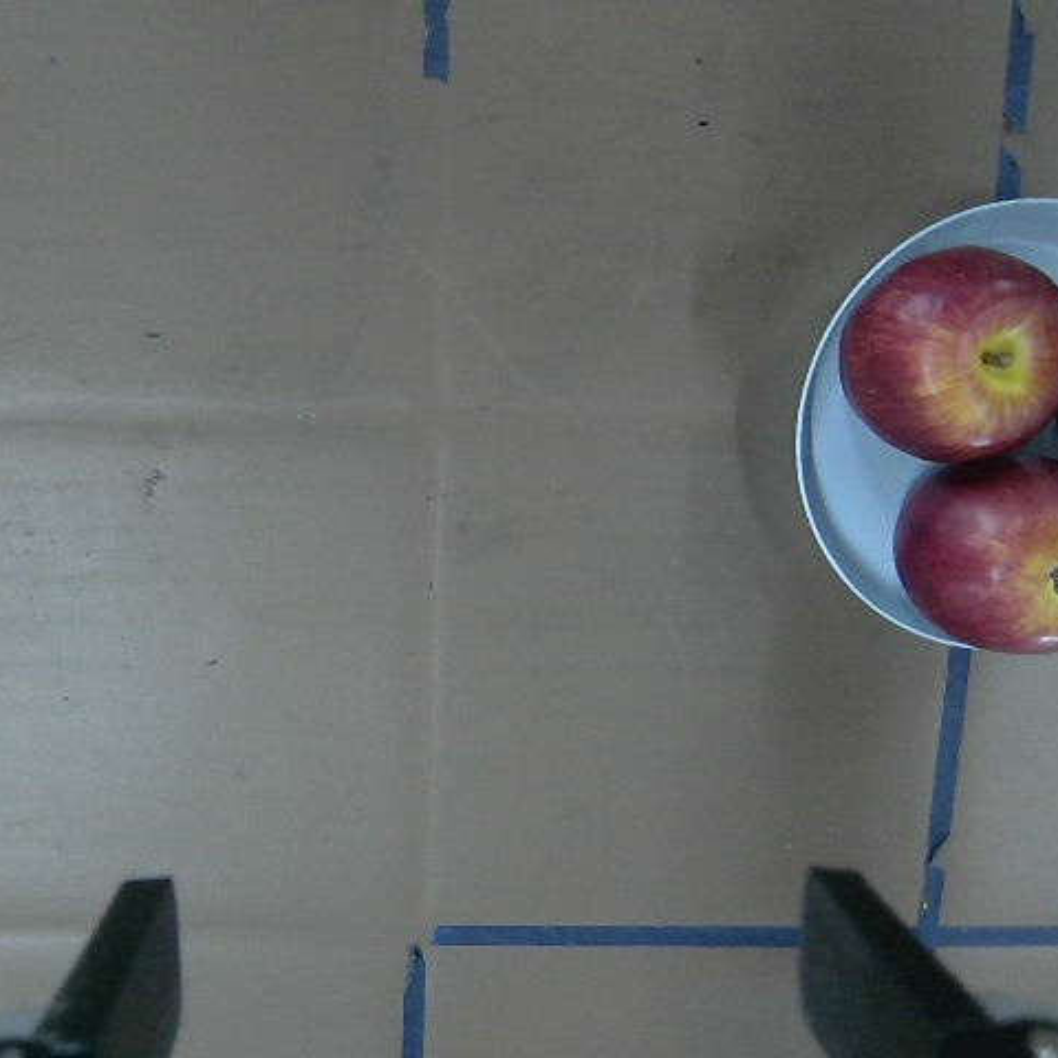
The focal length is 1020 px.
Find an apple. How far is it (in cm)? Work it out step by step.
Location: (964, 342)
Edge pixels: (885, 278), (1038, 431)
Span in pixels = √((1038 − 885)² + (431 − 278)²) = 216 px
Physical span ≈ 7.7 cm
Depth = focal length × physical span ÷ span in pixels = 1020 × 7.7 ÷ 216 = 36.4 cm
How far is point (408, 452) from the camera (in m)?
0.430
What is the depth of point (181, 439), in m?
0.427
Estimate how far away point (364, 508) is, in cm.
43.4
